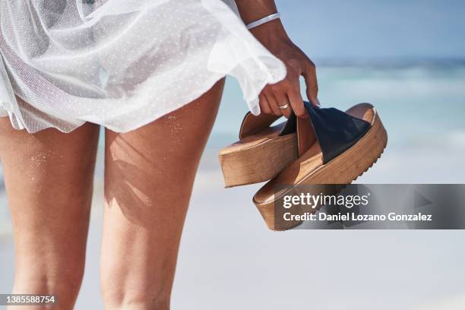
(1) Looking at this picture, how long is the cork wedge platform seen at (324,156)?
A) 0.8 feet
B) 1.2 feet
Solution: A)
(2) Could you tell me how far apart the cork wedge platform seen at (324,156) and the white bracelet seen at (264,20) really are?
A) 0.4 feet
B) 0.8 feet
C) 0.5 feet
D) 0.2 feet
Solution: B)
